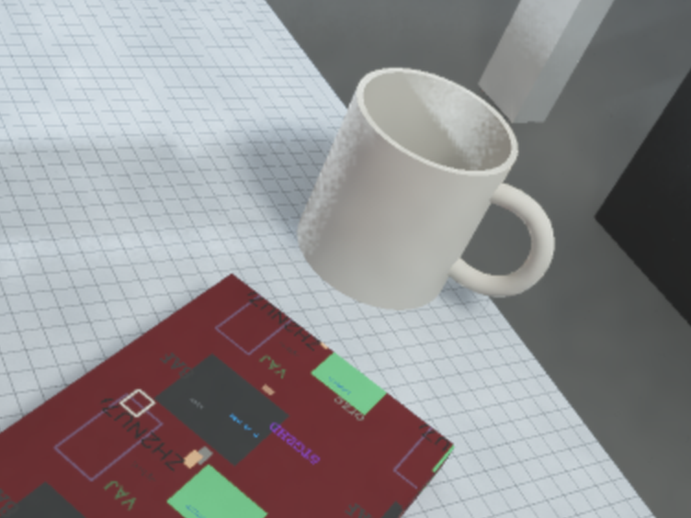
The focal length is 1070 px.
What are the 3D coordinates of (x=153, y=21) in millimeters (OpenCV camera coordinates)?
(-112, -139, 617)

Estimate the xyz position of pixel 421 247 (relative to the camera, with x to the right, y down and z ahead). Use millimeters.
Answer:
(34, -5, 477)

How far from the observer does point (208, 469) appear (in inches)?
14.92

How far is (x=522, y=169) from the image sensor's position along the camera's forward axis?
6.402 ft

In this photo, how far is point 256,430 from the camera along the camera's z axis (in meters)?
0.399

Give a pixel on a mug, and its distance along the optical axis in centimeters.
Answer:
[414, 206], 46.2 centimeters

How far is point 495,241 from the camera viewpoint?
175.4 cm

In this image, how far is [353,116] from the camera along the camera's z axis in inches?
18.39

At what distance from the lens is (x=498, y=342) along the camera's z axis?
20.20 inches

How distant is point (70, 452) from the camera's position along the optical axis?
363 mm

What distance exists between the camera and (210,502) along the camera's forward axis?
0.369 metres
